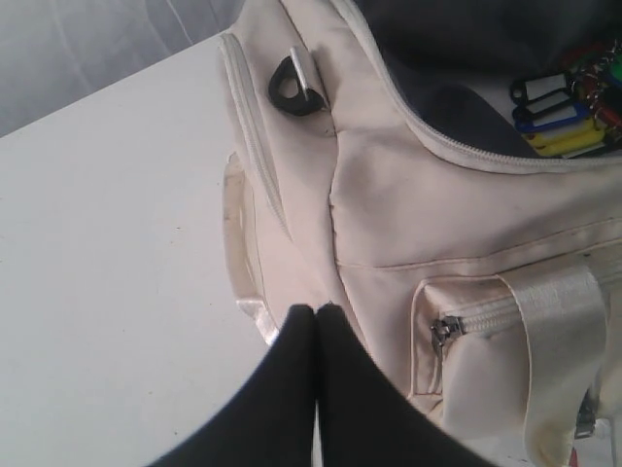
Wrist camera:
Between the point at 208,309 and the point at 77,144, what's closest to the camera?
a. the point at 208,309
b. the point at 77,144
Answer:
a
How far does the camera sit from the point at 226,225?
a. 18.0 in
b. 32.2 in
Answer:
a
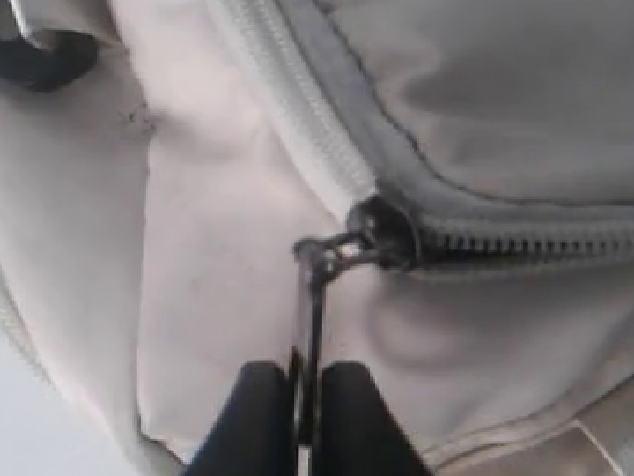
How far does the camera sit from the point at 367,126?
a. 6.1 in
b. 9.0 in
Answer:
a
